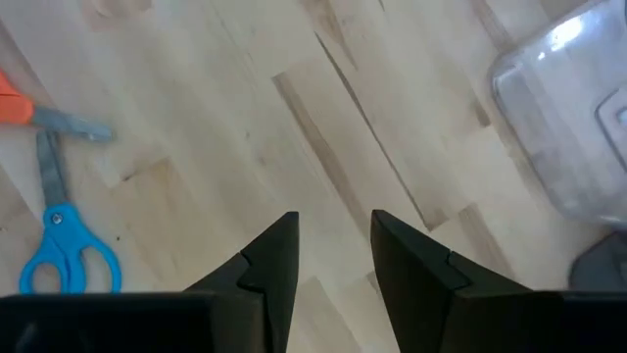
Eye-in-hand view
Relative to point 96,167, point 520,240 is further back by 1.5 in.
